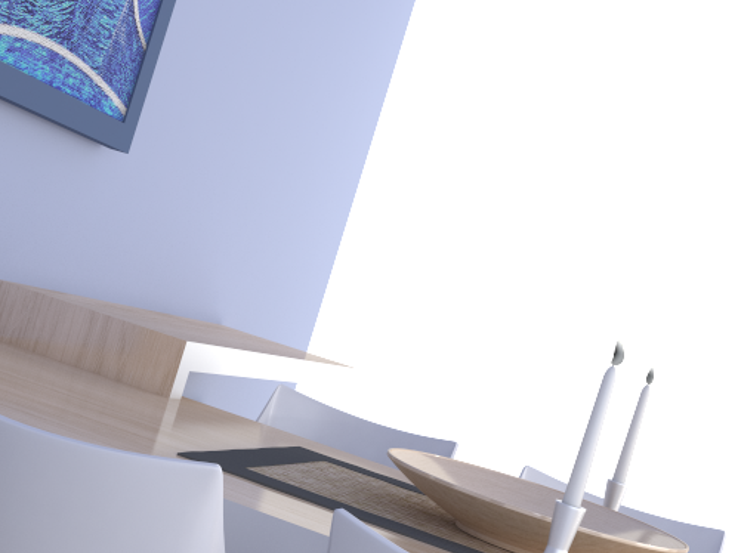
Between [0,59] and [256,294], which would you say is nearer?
[0,59]

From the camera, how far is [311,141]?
4.32m

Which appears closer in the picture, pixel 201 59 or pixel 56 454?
pixel 56 454

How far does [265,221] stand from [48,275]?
48.4 inches

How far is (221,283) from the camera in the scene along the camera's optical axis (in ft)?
13.0

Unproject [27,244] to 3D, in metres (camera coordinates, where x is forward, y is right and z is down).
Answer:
(2.88, -0.75, -0.07)

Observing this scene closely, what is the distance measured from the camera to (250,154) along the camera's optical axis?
3.89 metres

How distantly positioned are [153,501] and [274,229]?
2.83m

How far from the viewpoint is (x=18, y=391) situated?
209 centimetres

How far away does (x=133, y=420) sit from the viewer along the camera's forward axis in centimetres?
217

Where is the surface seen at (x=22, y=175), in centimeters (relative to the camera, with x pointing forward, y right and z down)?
(279, -73, -21)

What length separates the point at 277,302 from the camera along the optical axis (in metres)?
4.45

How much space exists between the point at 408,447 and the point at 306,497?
1064mm

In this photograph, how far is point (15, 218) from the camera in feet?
9.20

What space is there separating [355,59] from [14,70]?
211 centimetres

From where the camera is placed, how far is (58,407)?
2.05 m

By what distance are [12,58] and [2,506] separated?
129 centimetres

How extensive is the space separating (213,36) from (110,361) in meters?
1.09

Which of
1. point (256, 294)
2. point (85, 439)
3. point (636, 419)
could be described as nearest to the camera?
point (85, 439)

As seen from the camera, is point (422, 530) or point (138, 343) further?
point (138, 343)

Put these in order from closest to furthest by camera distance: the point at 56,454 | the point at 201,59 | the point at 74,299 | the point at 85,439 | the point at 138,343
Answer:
the point at 56,454, the point at 85,439, the point at 138,343, the point at 74,299, the point at 201,59

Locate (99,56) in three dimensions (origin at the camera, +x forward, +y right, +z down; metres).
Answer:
(2.81, -0.58, -0.47)

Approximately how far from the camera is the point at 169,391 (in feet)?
8.77
